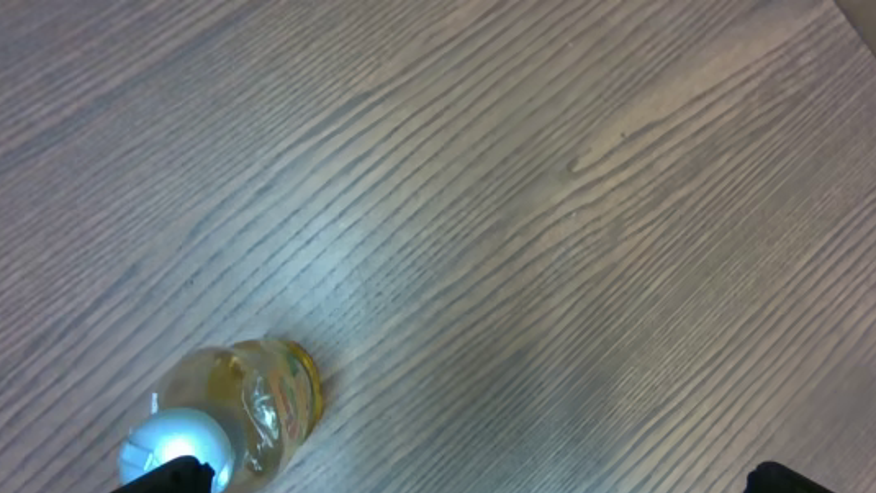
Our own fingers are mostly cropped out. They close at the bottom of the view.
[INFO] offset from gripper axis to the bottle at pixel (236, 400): Left by 9.1 cm, then down by 4.2 cm
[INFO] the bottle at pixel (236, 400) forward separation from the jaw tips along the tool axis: 8.3 cm
